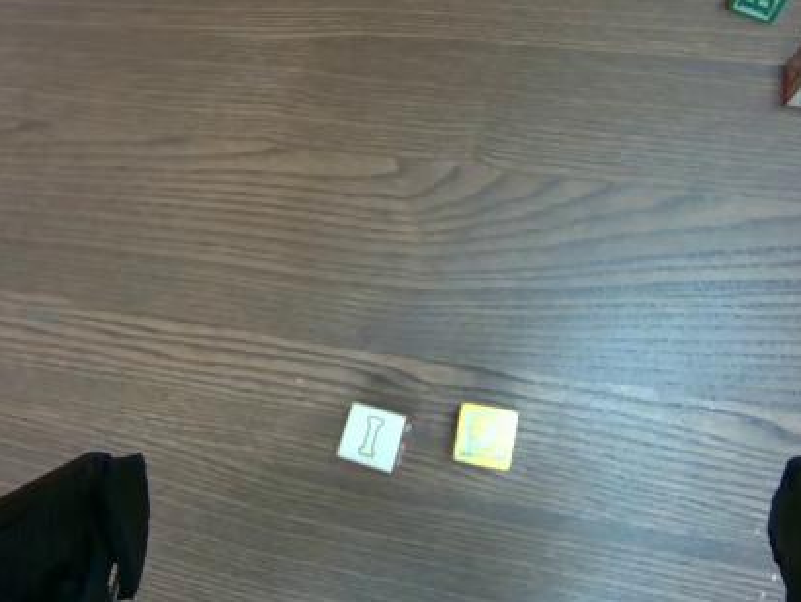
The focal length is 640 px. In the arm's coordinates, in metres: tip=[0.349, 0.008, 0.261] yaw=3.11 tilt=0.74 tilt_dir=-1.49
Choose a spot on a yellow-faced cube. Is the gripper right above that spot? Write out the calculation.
Yellow-faced cube: at (487, 423)
Going straight down, the gripper lands at: (475, 463)
Gap right in the image ≈ 0.006 m
Gap up in the image ≈ 0.020 m
Image right, in the arm's axes = (cos(yaw), sin(yaw)) = (cos(3.11), sin(3.11)) = (-1.000, 0.032)
Image up, in the arm's axes = (-sin(yaw), cos(yaw)) = (-0.032, -1.000)
Move = gap right · image right + gap up · image up = 0.006 · (-1.000, 0.032) + 0.020 · (-0.032, -1.000) = (-0.007, -0.020) m
New position = tip + move = (0.349, 0.008) + (-0.007, -0.020) = (0.342, -0.012) m
Distance to move = √((-0.007)² + (-0.020)²) = 0.021 m
Lined up (within 0.02 m)? 0.021 ≥ 0.02, so no
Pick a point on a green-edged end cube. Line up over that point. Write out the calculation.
Green-edged end cube: at (757, 2)
Going straight down, the gripper lands at: (475, 463)
Gap right in the image ≈ 0.173 m
Gap up in the image ≈ 0.273 m
Image right, in the arm's axes = (cos(yaw), sin(yaw)) = (cos(3.11), sin(3.11)) = (-1.000, 0.032)
Image up, in the arm's axes = (-sin(yaw), cos(yaw)) = (-0.032, -1.000)
Move = gap right · image right + gap up · image up = 0.173 · (-1.000, 0.032) + 0.273 · (-0.032, -1.000) = (-0.182, -0.267) m
New position = tip + move = (0.349, 0.008) + (-0.182, -0.267) = (0.167, -0.259) m
Distance to move = √((-0.182)² + (-0.267)²) = 0.323 m
Already lined up (within 0.02 m)? 0.323 ≥ 0.02, so no
